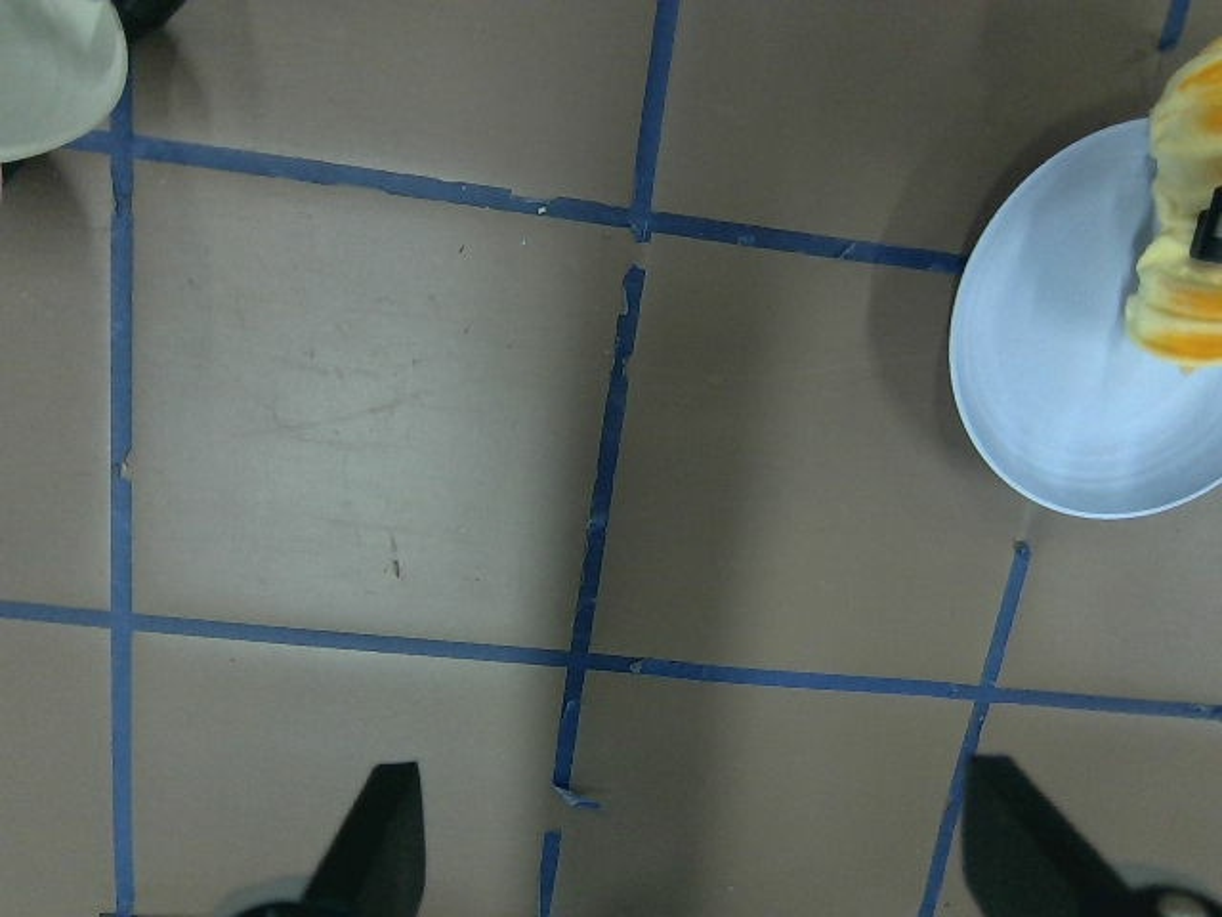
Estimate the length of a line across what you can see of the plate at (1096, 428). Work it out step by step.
True size ≈ 18.8 cm
Edge pixels: (1026, 180), (1128, 517)
Size in the image = √((1128 − 1026)² + (517 − 180)²) = 352 px
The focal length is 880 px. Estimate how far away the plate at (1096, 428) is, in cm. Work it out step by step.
Distance from the camera = focal length × true size / size in the image = 880 × 18.8 / 352 = 47.0 cm
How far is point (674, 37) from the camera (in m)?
0.409
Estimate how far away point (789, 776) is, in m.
0.527
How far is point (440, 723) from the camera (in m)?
0.498
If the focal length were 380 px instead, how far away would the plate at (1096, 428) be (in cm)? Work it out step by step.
Distance from the camera = focal length × true size / size in the image = 380 × 18.8 / 352 = 20.3 cm
